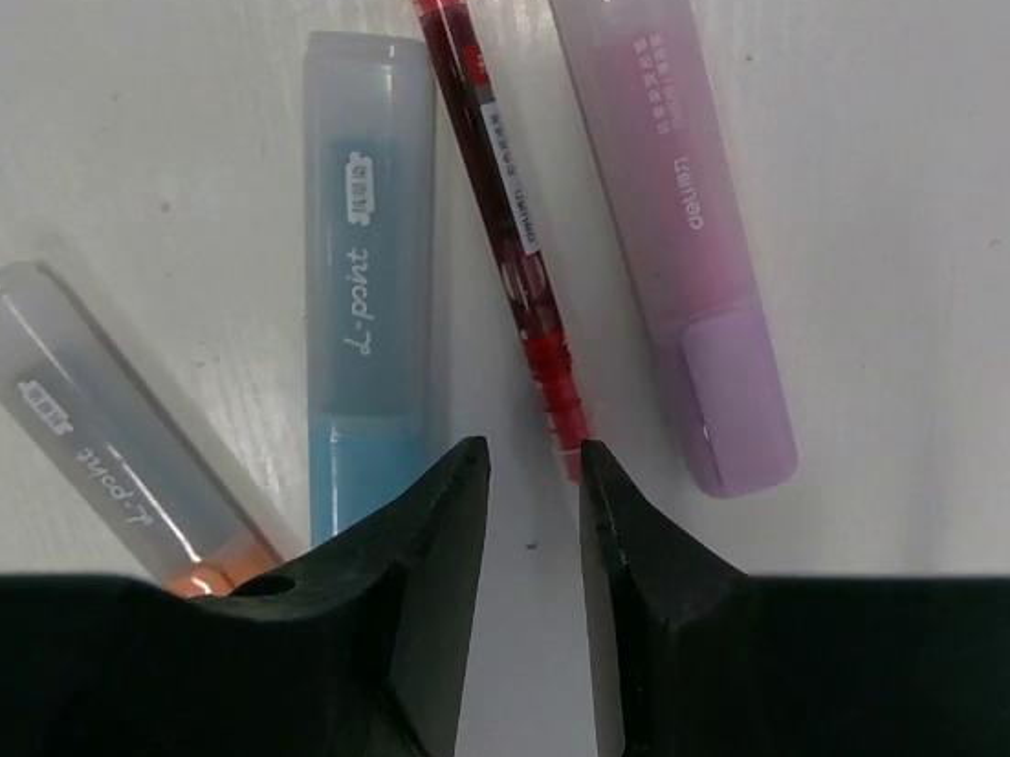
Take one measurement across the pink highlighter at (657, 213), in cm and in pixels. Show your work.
Physical size ≈ 2.4 cm
Edges: (616, 225), (733, 193)
Apparent size = √((733 - 616)² + (225 - 193)²) = 121 px
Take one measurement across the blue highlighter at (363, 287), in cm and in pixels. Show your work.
Physical size ≈ 2.3 cm
Edges: (308, 287), (429, 287)
Apparent size = 429 - 308 = 121 px
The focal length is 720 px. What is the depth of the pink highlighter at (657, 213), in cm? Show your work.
Distance from the camera = focal length · physical size / apparent size = 720 · 2.4 / 121 = 14.3 cm
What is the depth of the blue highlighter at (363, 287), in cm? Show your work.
Distance from the camera = focal length · physical size / apparent size = 720 · 2.3 / 121 = 13.7 cm
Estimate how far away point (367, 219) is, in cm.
13.5
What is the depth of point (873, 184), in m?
0.149
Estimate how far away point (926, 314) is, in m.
0.160
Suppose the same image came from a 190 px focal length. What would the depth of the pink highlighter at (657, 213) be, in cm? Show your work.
Distance from the camera = focal length · physical size / apparent size = 190 · 2.4 / 121 = 3.8 cm
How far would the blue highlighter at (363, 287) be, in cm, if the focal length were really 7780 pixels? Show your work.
Distance from the camera = focal length · physical size / apparent size = 7780 · 2.3 / 121 = 147.9 cm
